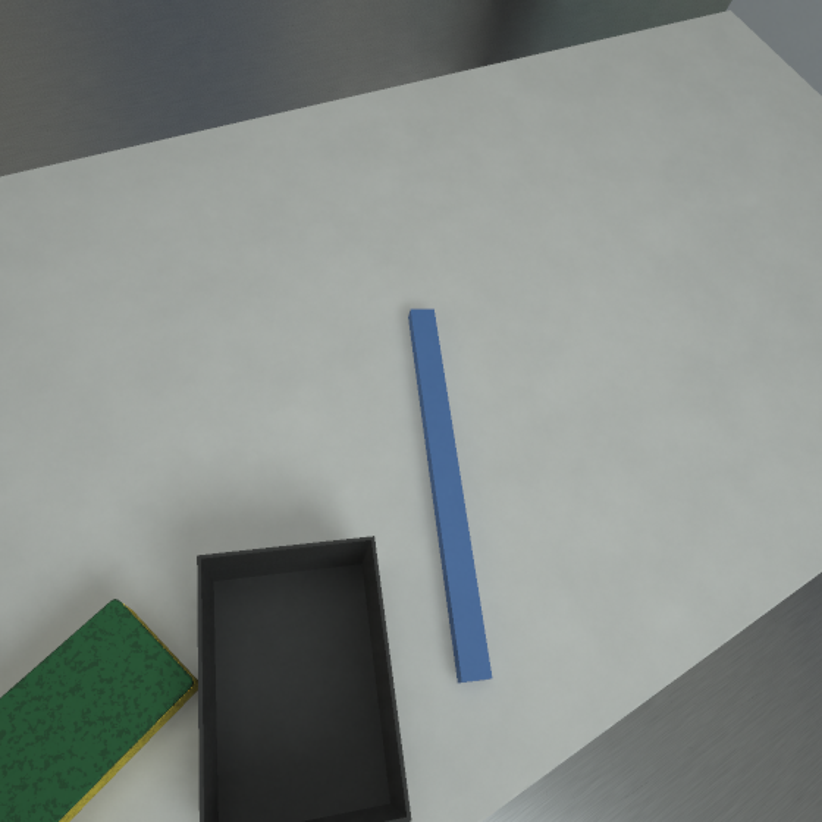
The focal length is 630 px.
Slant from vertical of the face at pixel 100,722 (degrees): 90
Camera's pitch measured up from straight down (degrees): 28
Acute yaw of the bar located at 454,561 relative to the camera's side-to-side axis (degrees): 83
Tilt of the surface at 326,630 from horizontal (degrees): 0
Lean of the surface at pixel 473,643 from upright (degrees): 90
